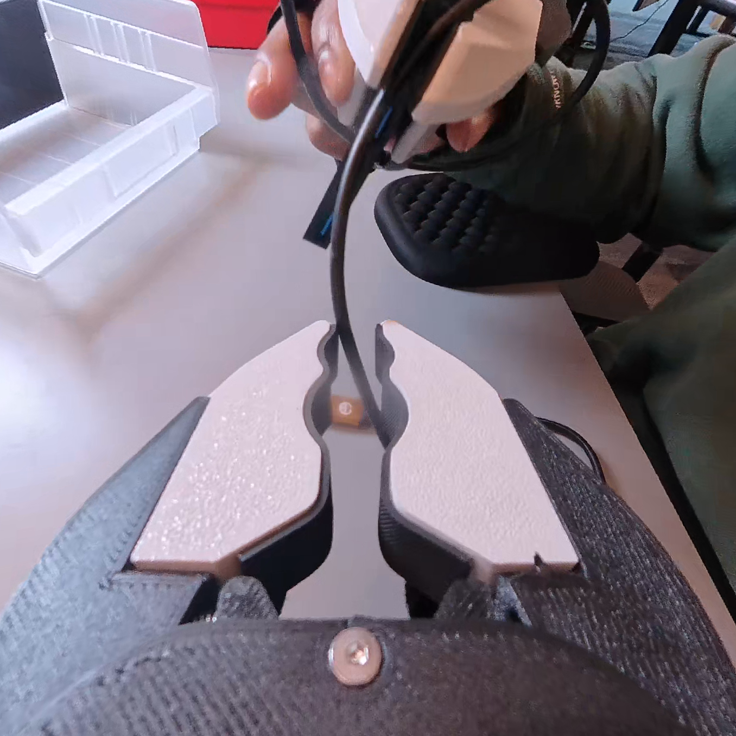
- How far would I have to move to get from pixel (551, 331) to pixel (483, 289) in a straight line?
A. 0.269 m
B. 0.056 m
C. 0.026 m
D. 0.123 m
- B. 0.056 m
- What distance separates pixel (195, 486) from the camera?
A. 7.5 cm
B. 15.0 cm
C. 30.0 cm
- A. 7.5 cm
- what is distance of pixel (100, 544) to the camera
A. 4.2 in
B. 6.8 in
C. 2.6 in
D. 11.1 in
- C. 2.6 in
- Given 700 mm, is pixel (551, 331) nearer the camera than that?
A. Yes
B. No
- A. Yes
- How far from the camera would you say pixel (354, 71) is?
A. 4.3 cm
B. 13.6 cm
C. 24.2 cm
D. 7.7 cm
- B. 13.6 cm
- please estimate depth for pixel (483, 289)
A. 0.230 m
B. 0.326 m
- B. 0.326 m
